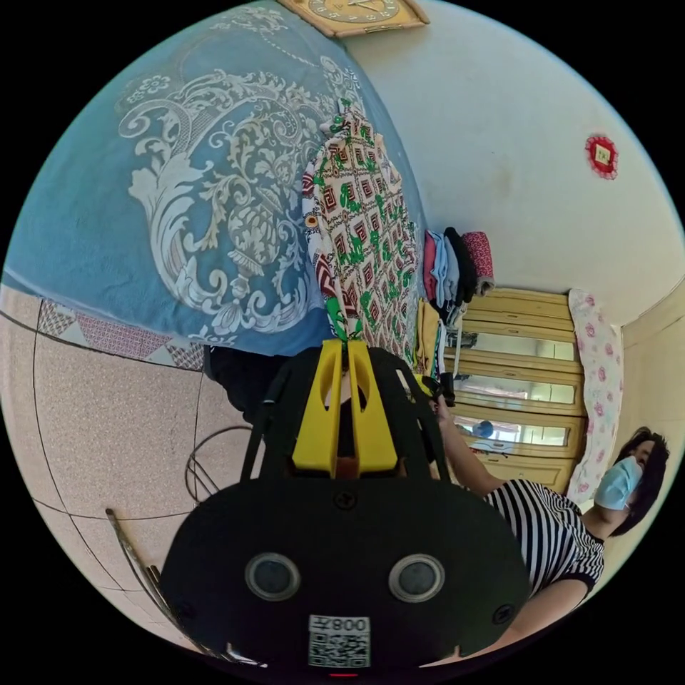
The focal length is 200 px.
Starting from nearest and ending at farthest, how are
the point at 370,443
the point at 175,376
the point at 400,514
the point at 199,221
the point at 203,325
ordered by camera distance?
1. the point at 400,514
2. the point at 370,443
3. the point at 199,221
4. the point at 203,325
5. the point at 175,376

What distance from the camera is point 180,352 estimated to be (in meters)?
0.489

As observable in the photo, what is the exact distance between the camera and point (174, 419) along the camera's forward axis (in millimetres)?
473

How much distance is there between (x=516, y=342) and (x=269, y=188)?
6.119 ft

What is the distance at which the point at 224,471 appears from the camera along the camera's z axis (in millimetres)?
642

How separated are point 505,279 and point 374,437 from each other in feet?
6.199

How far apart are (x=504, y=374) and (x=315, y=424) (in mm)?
1815

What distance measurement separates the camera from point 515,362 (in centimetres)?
128.9

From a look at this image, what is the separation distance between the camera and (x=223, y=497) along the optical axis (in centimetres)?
4.4

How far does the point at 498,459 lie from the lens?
1155mm

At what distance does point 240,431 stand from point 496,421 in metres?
1.809

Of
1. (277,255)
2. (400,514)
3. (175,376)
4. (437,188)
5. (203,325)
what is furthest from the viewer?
(437,188)

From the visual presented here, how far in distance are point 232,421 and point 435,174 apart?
1352 millimetres

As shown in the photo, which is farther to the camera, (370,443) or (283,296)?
(283,296)

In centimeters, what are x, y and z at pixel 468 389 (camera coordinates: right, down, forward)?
(104.3, 35.4, 153.1)

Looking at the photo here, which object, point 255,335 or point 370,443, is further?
point 255,335

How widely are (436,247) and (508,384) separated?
1.270m

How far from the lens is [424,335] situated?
33.41 inches

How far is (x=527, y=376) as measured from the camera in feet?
3.998

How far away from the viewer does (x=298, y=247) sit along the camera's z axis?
0.736ft

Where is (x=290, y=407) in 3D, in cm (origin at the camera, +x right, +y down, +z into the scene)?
(-2.3, 2.4, 7.9)

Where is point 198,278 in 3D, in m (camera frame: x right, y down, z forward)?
(-0.118, -0.055, 0.129)

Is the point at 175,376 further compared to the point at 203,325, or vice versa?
the point at 175,376
